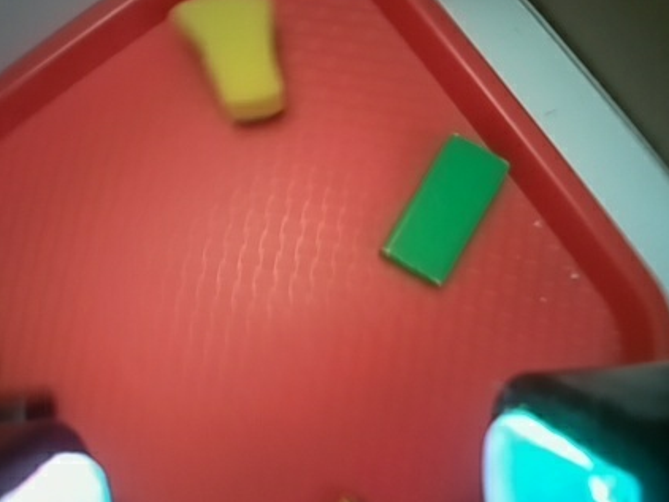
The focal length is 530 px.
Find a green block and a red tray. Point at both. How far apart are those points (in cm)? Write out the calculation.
Green block: at (433, 230), depth ≈ 22.5 cm
Red tray: at (179, 270), depth ≈ 24.2 cm
Gap in the image plane ≈ 11.4 cm
Depth gap = 24.2 - 22.5 = 1.7 cm
Straight-line distance = sqrt(gap in the image plane^2 + depth gap^2) = sqrt(11.4^2 + 1.7^2) = 11.5 cm
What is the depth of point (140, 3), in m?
0.247
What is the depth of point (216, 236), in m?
0.243
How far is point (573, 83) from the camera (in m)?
0.247
